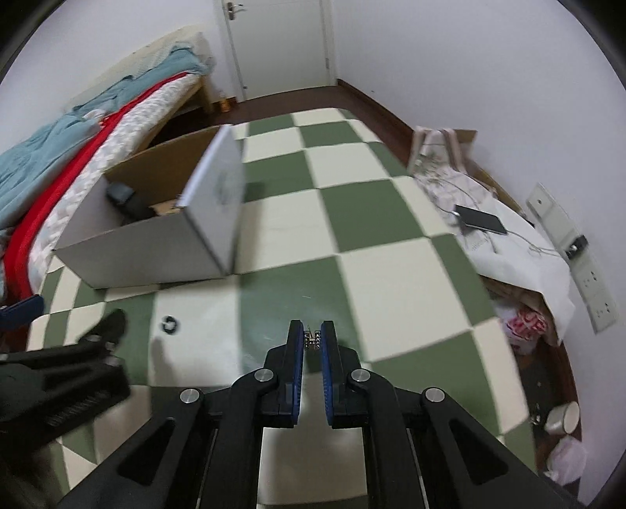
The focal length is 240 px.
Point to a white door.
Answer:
[282, 46]

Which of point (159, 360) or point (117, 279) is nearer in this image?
point (159, 360)

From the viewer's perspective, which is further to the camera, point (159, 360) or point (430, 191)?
point (430, 191)

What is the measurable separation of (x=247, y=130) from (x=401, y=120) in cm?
111.1

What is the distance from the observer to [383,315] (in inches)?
5.62

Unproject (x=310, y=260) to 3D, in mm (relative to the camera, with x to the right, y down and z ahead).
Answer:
(0, -4, 171)

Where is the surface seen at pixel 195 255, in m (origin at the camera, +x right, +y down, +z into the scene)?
(-0.076, -0.007, 0.145)

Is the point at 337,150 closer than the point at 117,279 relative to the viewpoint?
No

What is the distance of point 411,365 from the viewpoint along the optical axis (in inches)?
4.85

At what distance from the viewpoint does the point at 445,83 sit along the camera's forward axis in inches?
24.29

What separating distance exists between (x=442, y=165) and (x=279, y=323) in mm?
675

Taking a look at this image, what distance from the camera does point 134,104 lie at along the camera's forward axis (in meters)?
0.73

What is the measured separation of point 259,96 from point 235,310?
2.25 metres

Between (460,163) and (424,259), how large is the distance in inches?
25.52

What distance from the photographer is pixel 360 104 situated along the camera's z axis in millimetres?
1412

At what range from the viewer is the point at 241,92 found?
1661mm

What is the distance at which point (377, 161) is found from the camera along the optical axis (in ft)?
0.77

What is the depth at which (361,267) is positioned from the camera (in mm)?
164
